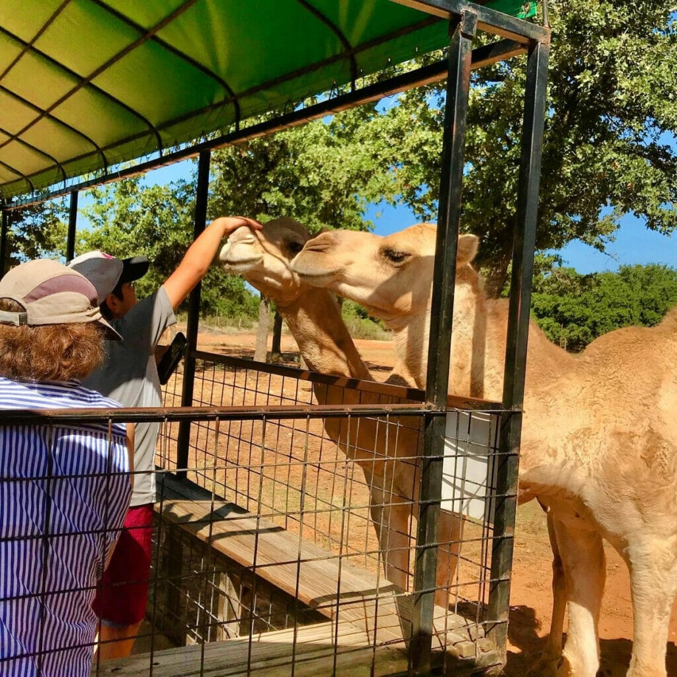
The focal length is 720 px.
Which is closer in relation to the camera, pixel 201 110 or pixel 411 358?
pixel 411 358

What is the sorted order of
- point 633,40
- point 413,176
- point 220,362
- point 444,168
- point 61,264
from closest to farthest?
point 61,264, point 444,168, point 220,362, point 633,40, point 413,176

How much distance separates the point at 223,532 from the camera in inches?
167

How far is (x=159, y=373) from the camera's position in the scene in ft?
14.6

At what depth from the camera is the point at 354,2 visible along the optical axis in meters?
3.47

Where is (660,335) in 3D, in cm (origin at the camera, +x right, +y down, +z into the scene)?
(188, -2, 420)

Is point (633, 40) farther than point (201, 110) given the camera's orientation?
Yes

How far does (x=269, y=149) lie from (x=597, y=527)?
17263mm

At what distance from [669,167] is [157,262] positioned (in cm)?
1576

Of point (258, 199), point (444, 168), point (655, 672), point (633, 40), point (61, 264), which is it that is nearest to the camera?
point (61, 264)

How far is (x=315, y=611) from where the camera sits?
3.52 meters

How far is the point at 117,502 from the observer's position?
1979 mm

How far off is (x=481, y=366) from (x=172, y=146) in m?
3.21

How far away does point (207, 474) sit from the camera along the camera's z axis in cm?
858

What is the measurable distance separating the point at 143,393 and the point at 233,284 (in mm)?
24954

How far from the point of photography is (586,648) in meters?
4.26

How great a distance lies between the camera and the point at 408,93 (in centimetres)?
1595

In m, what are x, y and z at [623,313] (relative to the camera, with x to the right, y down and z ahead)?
(14.47, -1.29, 36.41)

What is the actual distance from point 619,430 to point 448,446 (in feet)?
3.75

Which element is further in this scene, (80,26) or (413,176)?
(413,176)

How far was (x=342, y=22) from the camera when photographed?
144 inches

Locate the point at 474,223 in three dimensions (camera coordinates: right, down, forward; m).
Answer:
(2.79, -2.36, 14.74)

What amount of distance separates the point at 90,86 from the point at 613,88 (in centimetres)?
1165
